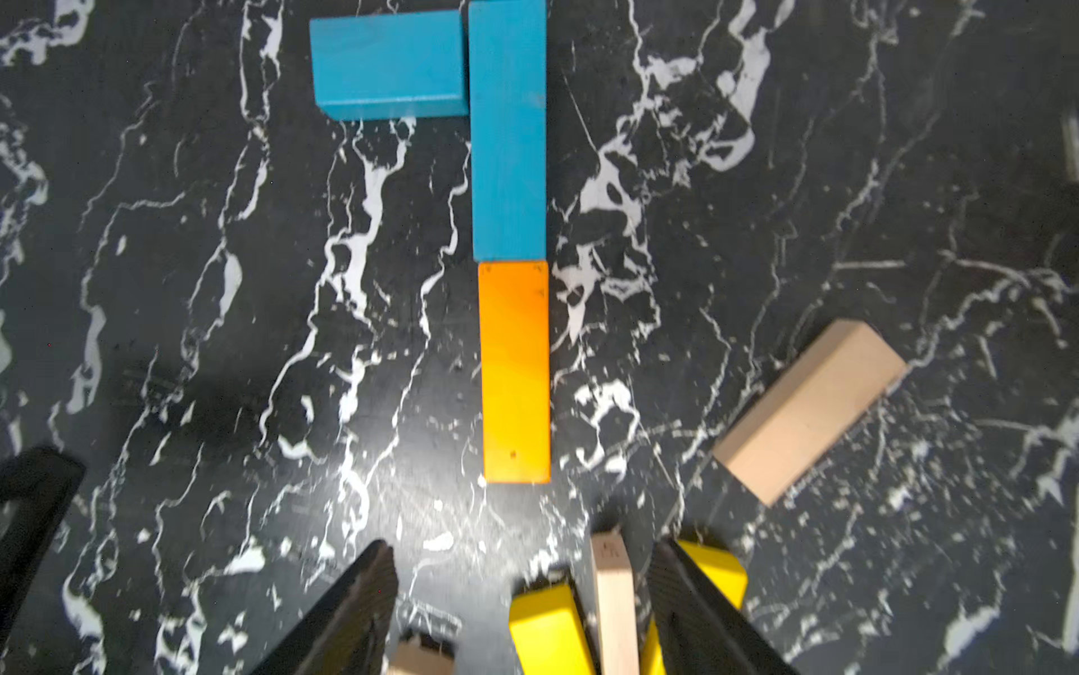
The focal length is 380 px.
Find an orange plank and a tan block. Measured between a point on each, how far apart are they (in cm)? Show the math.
Orange plank: at (515, 345), depth ≈ 15.4 cm
Tan block: at (848, 367), depth ≈ 15.0 cm
Difference in the image plane ≈ 13.3 cm
Depth difference = 15.4 − 15.0 = 0.4 cm
Distance = √(difference in the image plane² + depth difference²) = √(13.3² + 0.4²) = 13.3 cm
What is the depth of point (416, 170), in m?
0.164
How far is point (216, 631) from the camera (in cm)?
19.4
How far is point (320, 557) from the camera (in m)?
0.186
